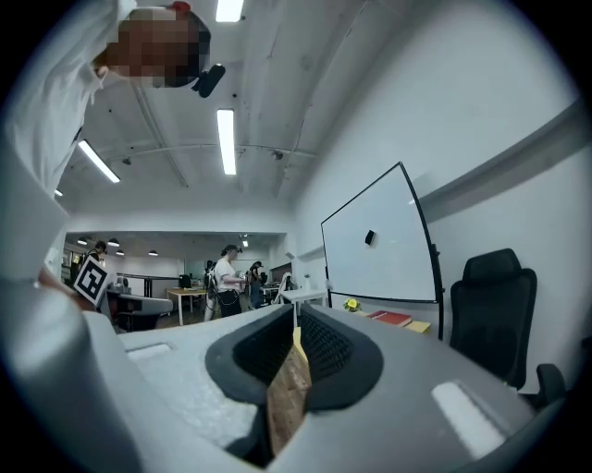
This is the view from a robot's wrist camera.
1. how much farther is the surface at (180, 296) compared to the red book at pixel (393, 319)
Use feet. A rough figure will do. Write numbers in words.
Six feet
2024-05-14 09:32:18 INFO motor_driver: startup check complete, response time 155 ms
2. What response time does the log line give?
155 ms
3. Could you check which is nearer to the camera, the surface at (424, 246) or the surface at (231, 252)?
The surface at (424, 246)
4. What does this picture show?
A wide-angle view over a gripper holding a thin brown and yellow object, with several people, tables, a whiteboard and a black chair in a white-walled room.
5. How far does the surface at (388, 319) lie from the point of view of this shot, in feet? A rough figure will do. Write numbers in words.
Two feet
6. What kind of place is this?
It is an indoor workspace with white walls and bright ceiling lights.
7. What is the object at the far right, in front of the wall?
It is a black office chair.
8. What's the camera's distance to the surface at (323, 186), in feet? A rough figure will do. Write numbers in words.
Seven feet
